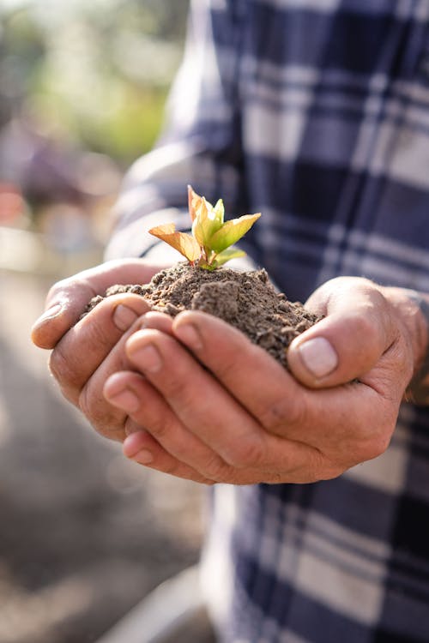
### Find the distance between the sprout at (207, 233) and the camera.
Approximately 19.8 inches.

### closer to camera: the spot at pixel (307, 389) or the spot at pixel (397, 202)?
Closer: the spot at pixel (307, 389)

### Who is nearer to the camera, the spot at pixel (259, 41) or the spot at pixel (338, 323)?
The spot at pixel (338, 323) is closer to the camera.

